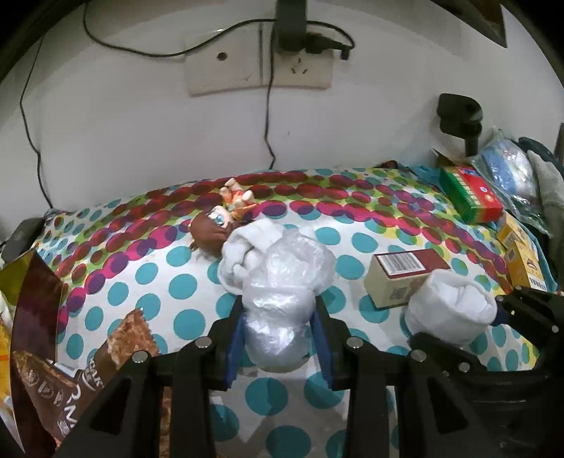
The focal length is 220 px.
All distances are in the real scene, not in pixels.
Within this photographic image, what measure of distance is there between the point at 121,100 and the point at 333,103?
0.879 ft

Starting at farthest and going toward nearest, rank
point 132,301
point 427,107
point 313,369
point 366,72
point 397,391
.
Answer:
point 427,107 > point 366,72 > point 132,301 > point 313,369 > point 397,391

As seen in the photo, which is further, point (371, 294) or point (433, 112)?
point (433, 112)

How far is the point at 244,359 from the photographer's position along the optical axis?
4.69 inches

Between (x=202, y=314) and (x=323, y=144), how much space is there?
0.832 ft

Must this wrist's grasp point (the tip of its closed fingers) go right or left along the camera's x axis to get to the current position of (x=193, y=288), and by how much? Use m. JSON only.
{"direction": "left", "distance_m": 0.065}

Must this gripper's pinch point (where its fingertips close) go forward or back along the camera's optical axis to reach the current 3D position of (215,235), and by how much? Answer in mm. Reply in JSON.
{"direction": "forward", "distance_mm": 23}

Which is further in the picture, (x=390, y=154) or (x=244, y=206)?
(x=390, y=154)

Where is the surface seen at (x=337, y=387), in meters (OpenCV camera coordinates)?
(0.021, 0.052, 0.064)

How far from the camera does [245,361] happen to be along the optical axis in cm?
11.8

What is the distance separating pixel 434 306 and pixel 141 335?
6.17 inches

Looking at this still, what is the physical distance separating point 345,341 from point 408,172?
0.33 metres

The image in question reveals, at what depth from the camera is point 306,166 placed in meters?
0.29

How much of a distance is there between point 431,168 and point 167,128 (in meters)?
0.41

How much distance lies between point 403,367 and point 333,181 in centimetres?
23.8

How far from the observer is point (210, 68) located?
17.2 cm

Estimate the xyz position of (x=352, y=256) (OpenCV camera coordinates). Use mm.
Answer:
(63, 11, 177)

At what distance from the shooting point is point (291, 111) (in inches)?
9.06

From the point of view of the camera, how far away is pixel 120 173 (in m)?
0.23

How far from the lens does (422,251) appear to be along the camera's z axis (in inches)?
5.54

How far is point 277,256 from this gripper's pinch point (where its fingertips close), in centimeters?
3.2

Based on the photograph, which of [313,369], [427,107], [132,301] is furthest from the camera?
[427,107]

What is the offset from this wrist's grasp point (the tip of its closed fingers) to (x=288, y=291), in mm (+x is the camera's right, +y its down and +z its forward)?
(5, -12, -28)

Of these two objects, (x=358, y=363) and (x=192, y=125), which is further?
(x=192, y=125)

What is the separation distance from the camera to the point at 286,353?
0.309ft

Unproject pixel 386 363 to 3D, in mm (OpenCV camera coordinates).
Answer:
(41, 46, 66)

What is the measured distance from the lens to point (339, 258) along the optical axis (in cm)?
17.5
